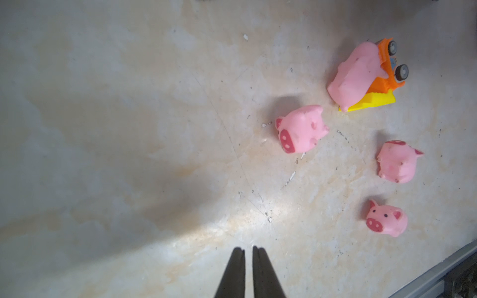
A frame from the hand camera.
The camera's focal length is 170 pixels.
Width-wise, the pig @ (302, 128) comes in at 3.8 cm.
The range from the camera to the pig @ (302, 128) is 11.9 cm.
